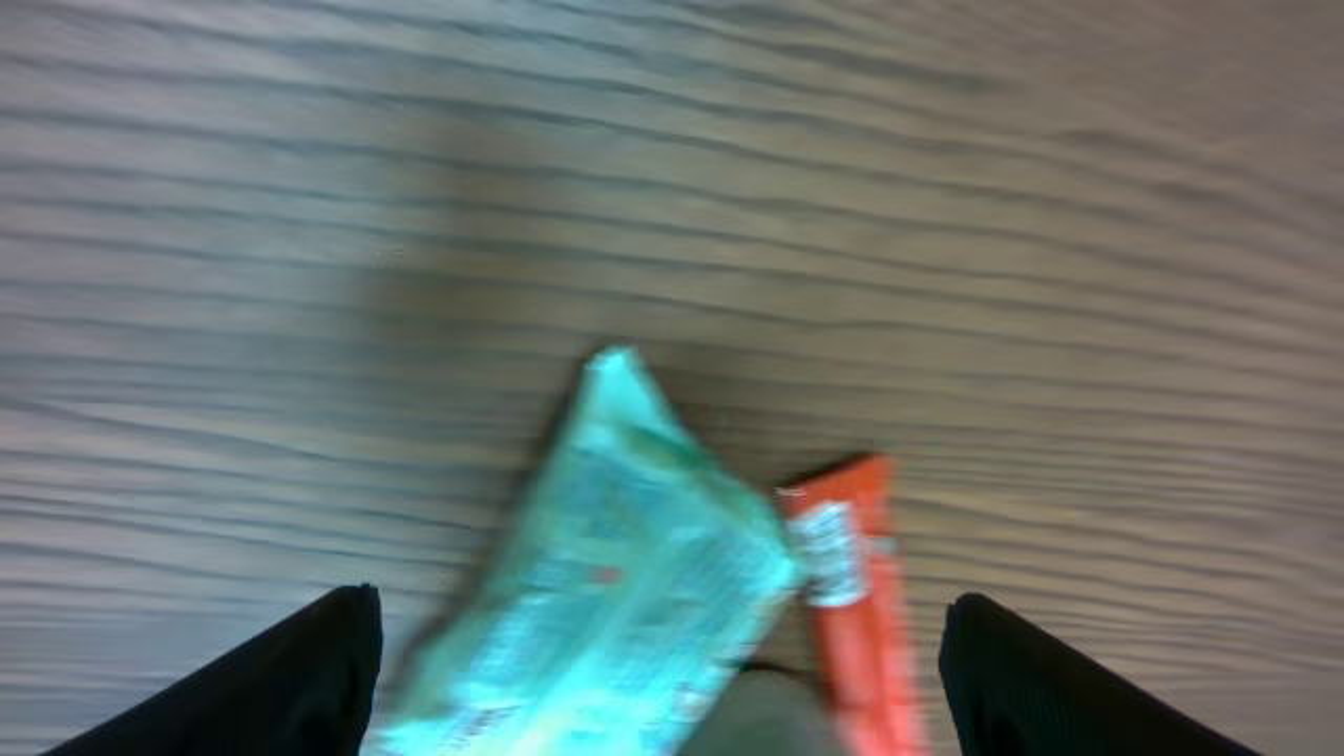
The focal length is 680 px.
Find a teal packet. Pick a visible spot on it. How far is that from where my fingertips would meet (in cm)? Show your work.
Where the fingertips would meet: pixel (664, 625), depth: about 9.5 cm
Teal packet: pixel (599, 641), depth: about 17.4 cm
Forward = object depth - fingertip depth = 17.4 - 9.5 = 7.9 cm
Right of the fingertips: about -1.7 cm
Down from the fingertips: about 3.3 cm
Total distance = sqrt(forward^2 + right^2 + down^2) = sqrt(7.9^2 + (-1.7)^2 + 3.3^2) = 8.7 cm
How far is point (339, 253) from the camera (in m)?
0.150
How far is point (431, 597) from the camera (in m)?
0.182
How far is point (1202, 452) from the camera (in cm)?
24.2
